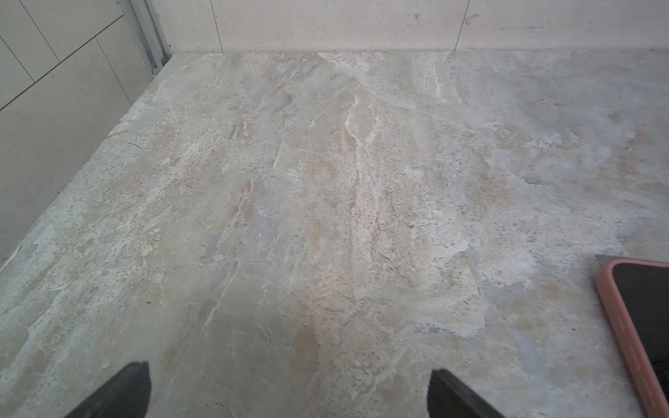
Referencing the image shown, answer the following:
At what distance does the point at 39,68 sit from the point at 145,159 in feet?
0.49

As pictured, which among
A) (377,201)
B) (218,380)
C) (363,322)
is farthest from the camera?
(377,201)

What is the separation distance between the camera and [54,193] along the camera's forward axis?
28.2 cm

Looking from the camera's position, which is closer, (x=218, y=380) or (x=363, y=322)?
(x=218, y=380)

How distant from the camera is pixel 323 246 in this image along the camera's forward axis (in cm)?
20.3

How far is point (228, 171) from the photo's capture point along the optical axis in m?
0.24

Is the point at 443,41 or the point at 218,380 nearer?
the point at 218,380

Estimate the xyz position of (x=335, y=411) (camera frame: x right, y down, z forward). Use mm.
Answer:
(-1, 91, 147)

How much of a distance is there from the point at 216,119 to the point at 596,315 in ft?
1.01

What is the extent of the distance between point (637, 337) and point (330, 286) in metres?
0.15

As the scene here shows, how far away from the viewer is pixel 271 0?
362 millimetres

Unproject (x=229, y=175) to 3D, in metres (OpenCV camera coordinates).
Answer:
(-0.089, -0.026, 0.241)

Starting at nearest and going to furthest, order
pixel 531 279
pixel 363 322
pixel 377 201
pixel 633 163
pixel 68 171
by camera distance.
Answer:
pixel 363 322 → pixel 531 279 → pixel 377 201 → pixel 633 163 → pixel 68 171

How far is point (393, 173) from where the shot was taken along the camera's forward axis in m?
0.24

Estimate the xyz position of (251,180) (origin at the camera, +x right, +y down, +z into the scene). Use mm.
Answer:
(-70, -22, 238)

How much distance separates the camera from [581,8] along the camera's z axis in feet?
1.19

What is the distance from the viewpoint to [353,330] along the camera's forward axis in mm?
171

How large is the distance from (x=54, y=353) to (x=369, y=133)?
267mm

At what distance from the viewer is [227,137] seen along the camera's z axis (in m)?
0.27

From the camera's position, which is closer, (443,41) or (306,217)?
(306,217)

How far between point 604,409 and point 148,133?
0.36 m

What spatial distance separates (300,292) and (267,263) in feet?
0.10

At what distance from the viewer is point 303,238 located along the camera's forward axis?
0.21 meters
